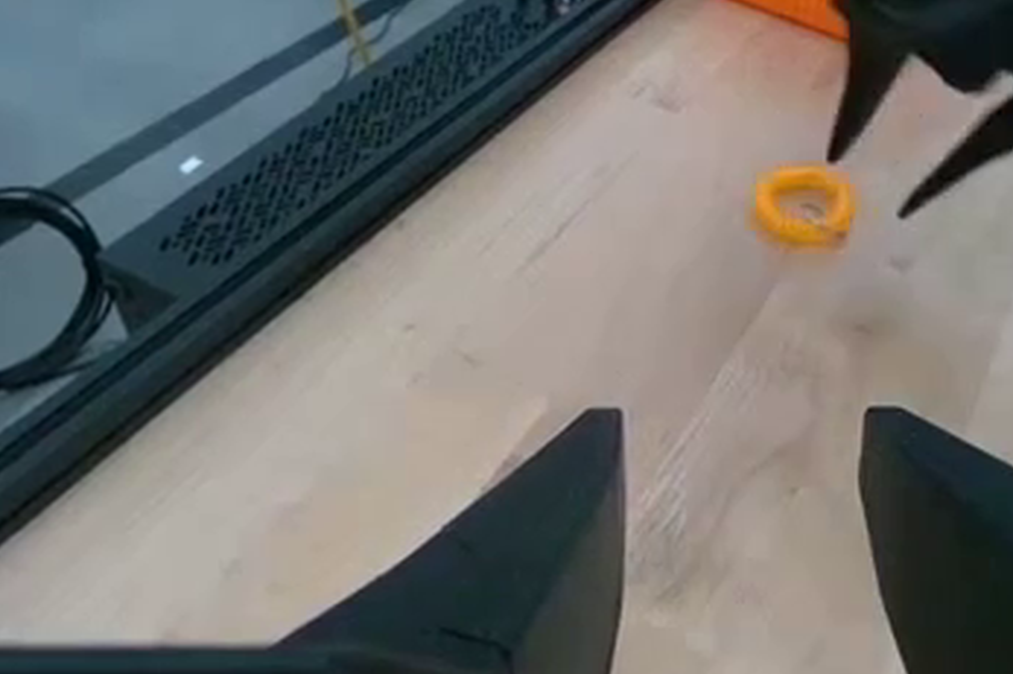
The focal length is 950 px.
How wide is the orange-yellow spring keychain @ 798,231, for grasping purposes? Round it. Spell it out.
Five centimetres.
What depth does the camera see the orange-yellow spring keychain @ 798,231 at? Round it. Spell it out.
Forty-three centimetres.
